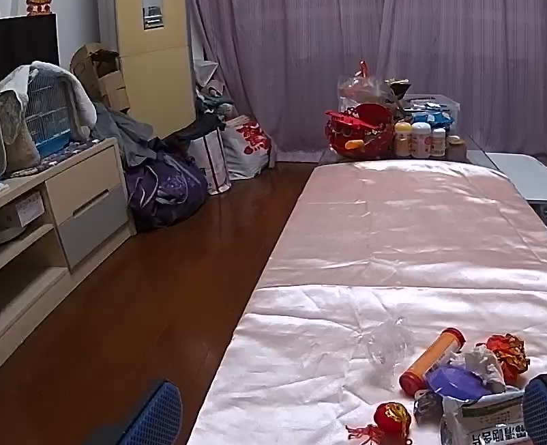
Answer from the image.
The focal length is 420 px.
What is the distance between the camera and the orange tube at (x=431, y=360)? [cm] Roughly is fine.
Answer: 41 centimetres.
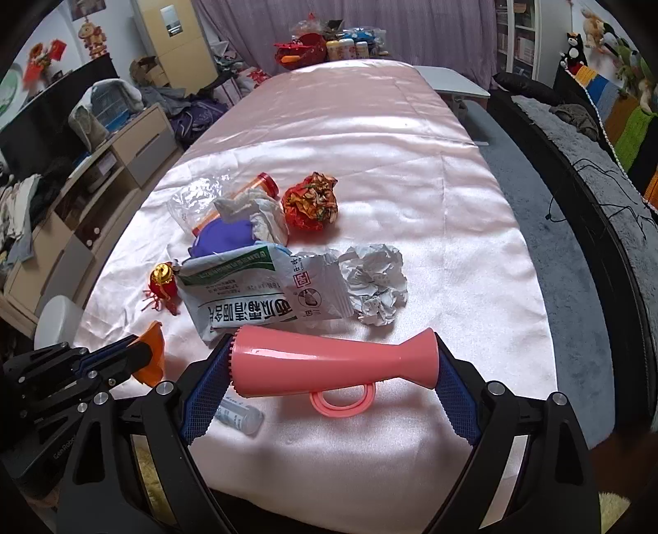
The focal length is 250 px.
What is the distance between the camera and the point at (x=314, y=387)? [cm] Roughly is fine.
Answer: 10 centimetres.
